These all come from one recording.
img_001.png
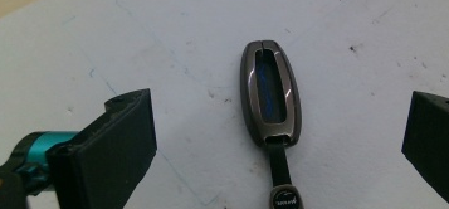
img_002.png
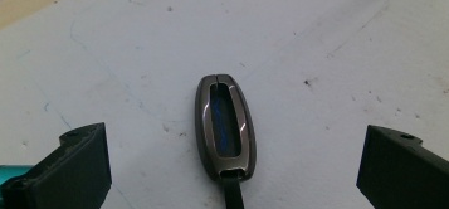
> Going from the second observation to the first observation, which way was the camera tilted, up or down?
Down
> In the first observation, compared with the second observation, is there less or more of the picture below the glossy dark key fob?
More
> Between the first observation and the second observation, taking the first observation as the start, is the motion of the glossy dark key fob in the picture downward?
Yes
